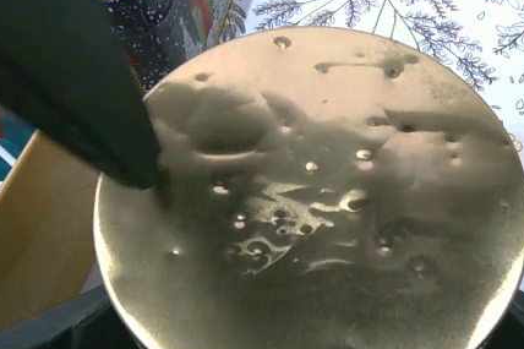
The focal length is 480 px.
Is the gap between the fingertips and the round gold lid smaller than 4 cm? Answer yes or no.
No.
